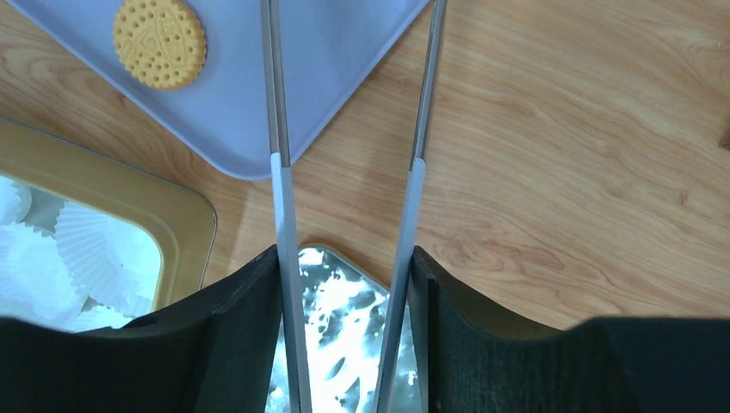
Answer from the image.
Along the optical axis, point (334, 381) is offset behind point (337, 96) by 2.4 inches.
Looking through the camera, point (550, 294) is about 9.4 inches away.
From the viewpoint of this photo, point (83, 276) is 8.8 inches away.
